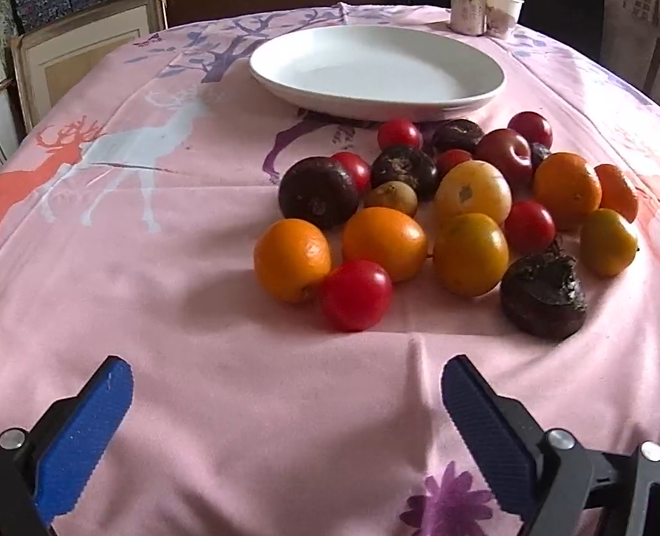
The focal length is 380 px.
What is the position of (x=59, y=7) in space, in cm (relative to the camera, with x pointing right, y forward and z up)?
(-102.4, 92.1, 103.0)

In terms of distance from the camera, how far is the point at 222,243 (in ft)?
0.655

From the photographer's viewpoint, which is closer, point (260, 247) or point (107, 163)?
point (260, 247)

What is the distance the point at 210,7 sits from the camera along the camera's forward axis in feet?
3.421

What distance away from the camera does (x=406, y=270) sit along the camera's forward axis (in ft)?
0.552

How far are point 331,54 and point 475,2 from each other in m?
0.351

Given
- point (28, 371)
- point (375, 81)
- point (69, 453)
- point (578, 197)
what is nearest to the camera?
point (69, 453)

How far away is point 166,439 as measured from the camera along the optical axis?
12.0cm

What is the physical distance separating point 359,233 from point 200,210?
4.23 inches

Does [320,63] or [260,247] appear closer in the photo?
[260,247]

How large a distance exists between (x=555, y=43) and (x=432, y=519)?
78.4 cm

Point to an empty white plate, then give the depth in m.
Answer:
[377,72], 0.367 m

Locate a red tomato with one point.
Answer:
[356,294]

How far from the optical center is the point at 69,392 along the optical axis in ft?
0.427

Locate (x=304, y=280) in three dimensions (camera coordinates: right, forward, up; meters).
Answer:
(-0.010, 0.155, -0.005)

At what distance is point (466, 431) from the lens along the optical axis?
0.095 m

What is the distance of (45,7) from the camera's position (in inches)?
35.25

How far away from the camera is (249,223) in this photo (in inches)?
8.35

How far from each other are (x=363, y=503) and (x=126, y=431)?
0.091 metres
